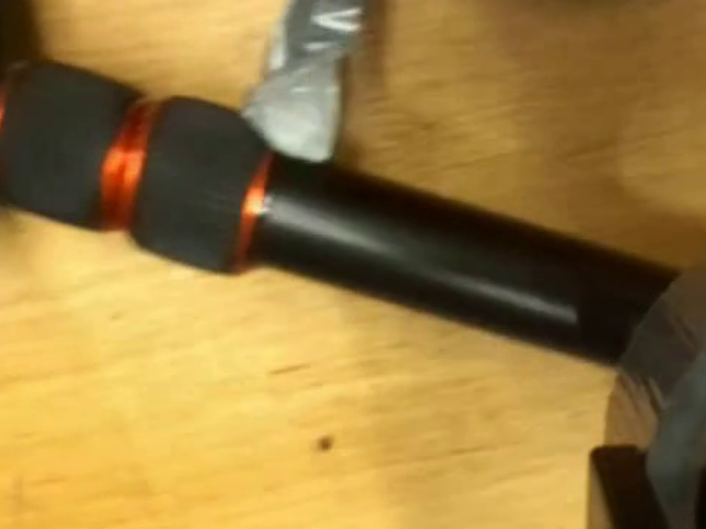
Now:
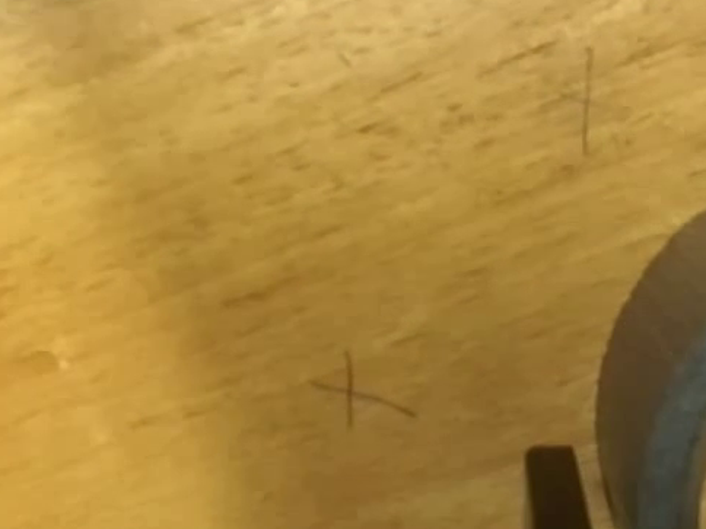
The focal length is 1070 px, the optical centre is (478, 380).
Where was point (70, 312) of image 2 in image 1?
out of view
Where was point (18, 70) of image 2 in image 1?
out of view
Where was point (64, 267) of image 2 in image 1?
out of view
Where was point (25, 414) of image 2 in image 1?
out of view
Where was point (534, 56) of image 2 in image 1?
out of view
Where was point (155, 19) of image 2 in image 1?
out of view
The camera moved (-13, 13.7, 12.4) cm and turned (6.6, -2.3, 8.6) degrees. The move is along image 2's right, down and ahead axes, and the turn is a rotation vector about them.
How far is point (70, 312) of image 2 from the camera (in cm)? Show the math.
In image 1: out of view, so can't triangulate
Estimated depth ≈ 19.2 cm
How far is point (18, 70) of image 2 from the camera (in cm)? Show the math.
In image 1: out of view, so can't triangulate
Estimated depth ≈ 18.0 cm
